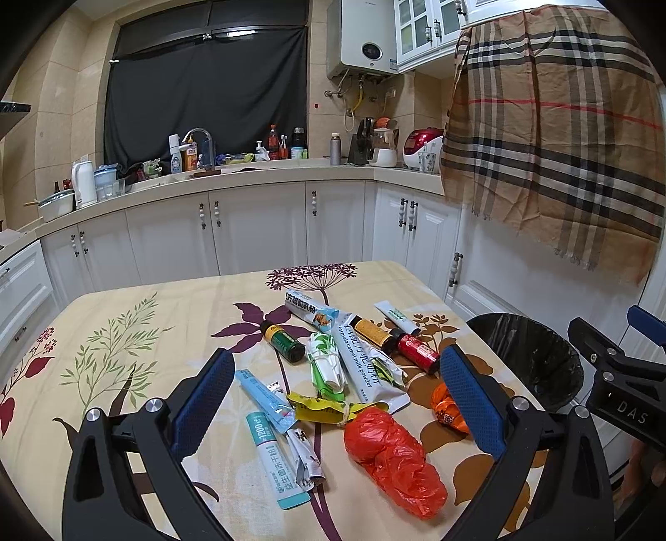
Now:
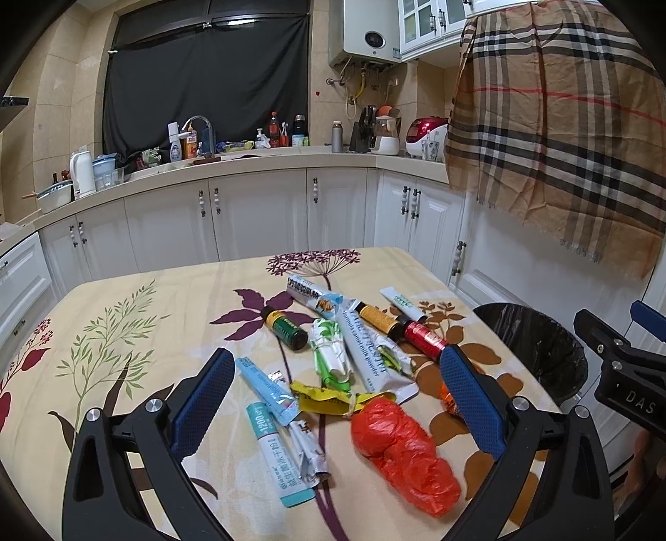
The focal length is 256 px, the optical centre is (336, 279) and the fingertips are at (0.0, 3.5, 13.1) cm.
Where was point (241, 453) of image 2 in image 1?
[241, 459]
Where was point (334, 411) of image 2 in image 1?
[329, 420]
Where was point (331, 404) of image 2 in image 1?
[326, 413]
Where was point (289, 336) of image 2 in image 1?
[287, 350]
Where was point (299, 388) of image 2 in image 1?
[295, 398]
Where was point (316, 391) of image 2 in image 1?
[312, 401]
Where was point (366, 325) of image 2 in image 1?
[361, 338]
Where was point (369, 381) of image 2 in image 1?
[362, 392]
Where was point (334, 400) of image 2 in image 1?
[329, 409]
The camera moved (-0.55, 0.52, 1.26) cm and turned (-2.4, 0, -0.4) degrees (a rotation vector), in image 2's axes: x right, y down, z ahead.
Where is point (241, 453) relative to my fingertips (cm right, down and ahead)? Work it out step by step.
Match in image 1: (241, 459)
Lens distortion: too large to triangulate
Depth ≈ 15.4 cm
Right of the camera ≈ -7.4 cm
Down from the camera ≈ 13.5 cm
From the fingertips = (right, down, depth) − fingertips = (-7.4, 13.5, 15.4) − (0.0, 3.5, 13.1) = (-7.4, 10.0, 2.3) cm
Between the fingers? no
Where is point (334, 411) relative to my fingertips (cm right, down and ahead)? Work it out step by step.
Match in image 1: (329, 420)
Lens distortion: too large to triangulate
Depth ≈ 18.4 cm
Right of the camera ≈ -0.2 cm
Down from the camera ≈ 10.5 cm
From the fingertips = (right, down, depth) − fingertips = (-0.2, 10.5, 18.4) − (0.0, 3.5, 13.1) = (-0.2, 7.0, 5.3) cm
Between the fingers? no
